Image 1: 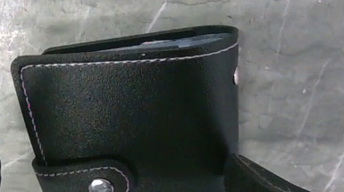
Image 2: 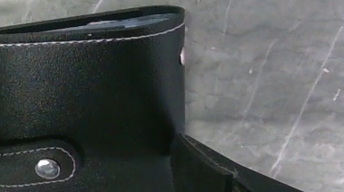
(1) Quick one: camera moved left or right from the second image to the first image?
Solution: left
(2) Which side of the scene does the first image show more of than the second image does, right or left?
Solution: left
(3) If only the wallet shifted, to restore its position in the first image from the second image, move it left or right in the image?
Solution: right
